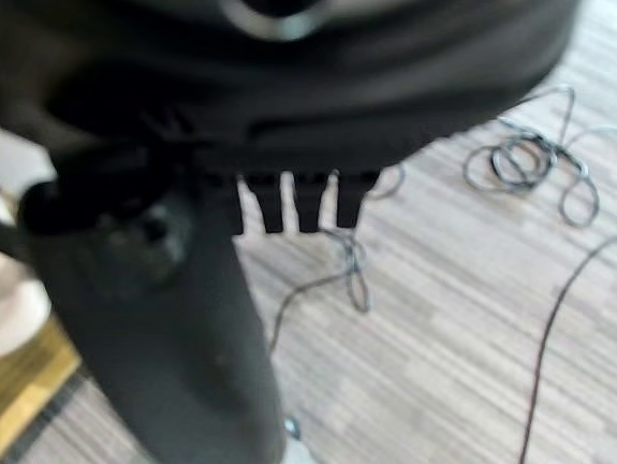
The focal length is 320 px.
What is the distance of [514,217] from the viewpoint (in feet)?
2.101

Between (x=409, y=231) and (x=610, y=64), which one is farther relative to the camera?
(x=610, y=64)

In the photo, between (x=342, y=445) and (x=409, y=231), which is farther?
(x=409, y=231)

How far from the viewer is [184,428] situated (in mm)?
91

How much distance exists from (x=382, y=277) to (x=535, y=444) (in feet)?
1.115

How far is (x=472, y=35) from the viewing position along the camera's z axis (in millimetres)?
50

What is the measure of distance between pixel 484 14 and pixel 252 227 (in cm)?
60.1

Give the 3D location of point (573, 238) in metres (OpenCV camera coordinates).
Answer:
(0.509, 0.014, 0.623)

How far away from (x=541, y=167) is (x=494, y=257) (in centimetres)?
24.3

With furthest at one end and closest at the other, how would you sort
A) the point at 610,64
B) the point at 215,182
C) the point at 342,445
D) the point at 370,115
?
the point at 610,64, the point at 342,445, the point at 215,182, the point at 370,115

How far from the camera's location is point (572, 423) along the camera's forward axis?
50.1 cm

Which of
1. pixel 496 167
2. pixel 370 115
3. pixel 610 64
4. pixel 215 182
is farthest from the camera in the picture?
pixel 610 64

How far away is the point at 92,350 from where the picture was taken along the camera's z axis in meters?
0.075

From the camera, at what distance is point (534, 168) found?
0.684 m

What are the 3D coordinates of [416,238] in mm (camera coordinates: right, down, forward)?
(209, 14, 624)

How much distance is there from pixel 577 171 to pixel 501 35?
0.834m

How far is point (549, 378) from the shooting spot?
52.7 cm

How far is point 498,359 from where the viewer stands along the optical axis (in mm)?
539

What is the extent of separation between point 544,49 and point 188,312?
88 millimetres

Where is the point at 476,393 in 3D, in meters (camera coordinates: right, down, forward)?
(0.272, 0.261, 0.519)

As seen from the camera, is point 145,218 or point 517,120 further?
point 517,120

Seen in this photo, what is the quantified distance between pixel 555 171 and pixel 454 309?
0.387 metres

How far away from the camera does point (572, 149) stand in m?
0.701
